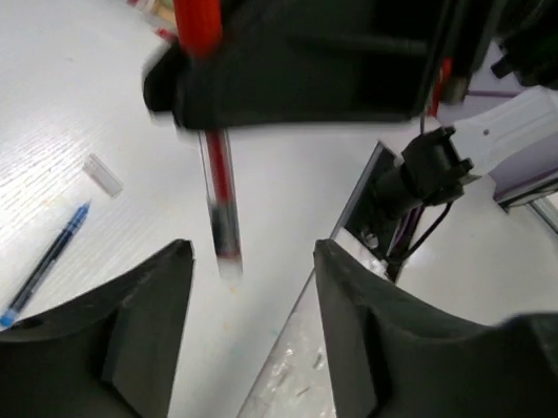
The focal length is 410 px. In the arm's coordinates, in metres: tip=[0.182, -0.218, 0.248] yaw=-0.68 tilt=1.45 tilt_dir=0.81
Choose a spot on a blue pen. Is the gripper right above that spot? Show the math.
Blue pen: at (56, 250)
Going straight down, the gripper lands at: (105, 354)
Offset right in the picture ~ -0.055 m
Offset up in the picture ~ 0.075 m
Picture right, in the arm's axes = (cos(yaw), sin(yaw)) = (cos(-0.68), sin(-0.68)) = (0.778, -0.629)
Picture up, in the arm's axes = (-sin(yaw), cos(yaw)) = (0.629, 0.778)
Move = offset right * picture right + offset up * picture up = -0.055 * (0.778, -0.629) + 0.075 * (0.629, 0.778) = (0.004, 0.093) m
Target = tip + move = (0.182, -0.218) + (0.004, 0.093) = (0.186, -0.125) m
Length of the move = sqrt(0.004**2 + 0.093**2) = 0.093 m
Lined up (within 0.02 m)? 0.093 >= 0.02, so no
